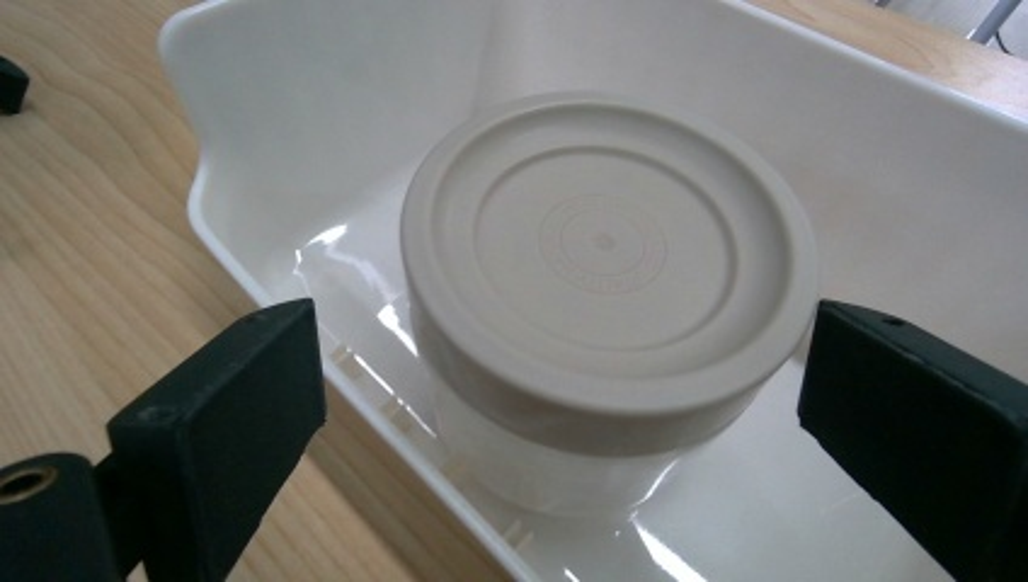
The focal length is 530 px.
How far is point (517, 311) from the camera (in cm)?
9.3
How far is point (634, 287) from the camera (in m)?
0.099
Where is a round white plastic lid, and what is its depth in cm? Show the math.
Pixel: (609, 238)
Edges: (407, 205), (811, 309)
Span in pixels = √((811 - 407)² + (309 - 205)²) = 417 px
Physical span ≈ 7.5 cm
Depth = focal length · physical span / span in pixels = 530 · 7.5 / 417 = 9.5 cm
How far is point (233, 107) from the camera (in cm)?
15.5
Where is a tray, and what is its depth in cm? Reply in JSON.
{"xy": [326, 86], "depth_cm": 17.5}
